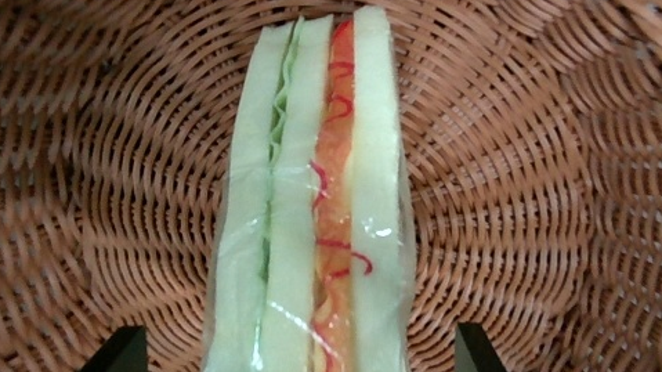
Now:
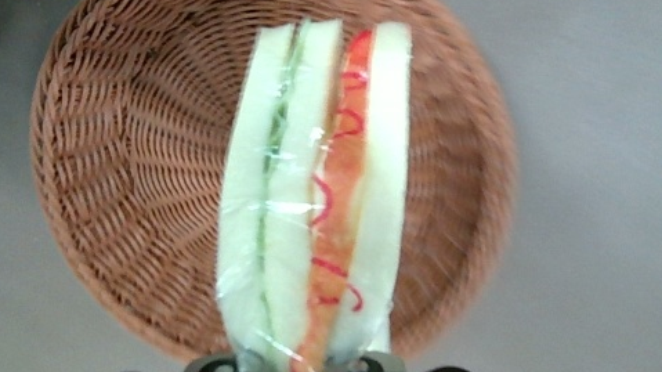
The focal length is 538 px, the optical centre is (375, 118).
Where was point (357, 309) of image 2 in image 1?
moved
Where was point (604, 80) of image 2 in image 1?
out of view
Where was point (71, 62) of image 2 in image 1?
out of view
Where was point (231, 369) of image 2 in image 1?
on the gripper
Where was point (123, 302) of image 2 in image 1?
out of view
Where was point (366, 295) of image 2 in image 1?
moved
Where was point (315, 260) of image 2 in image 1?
moved
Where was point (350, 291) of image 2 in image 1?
moved
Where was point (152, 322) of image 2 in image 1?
out of view
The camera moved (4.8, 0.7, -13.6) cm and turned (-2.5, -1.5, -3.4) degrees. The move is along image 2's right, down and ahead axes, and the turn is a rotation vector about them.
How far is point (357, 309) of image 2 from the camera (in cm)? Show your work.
Match in image 1: it moved, so can't triangulate
Estimated depth ≈ 12.0 cm
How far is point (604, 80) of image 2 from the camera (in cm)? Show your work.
Match in image 1: out of view, so can't triangulate
Estimated depth ≈ 34.3 cm
